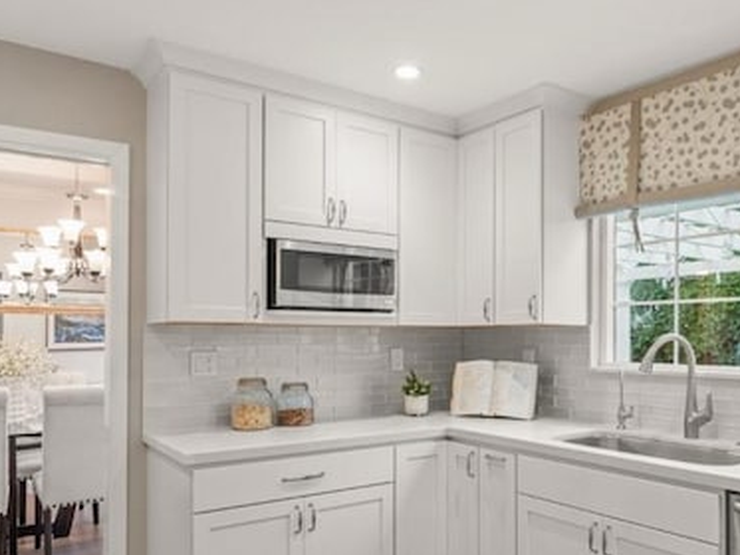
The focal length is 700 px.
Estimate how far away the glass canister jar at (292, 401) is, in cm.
313.3
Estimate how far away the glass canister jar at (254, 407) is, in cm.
301.2
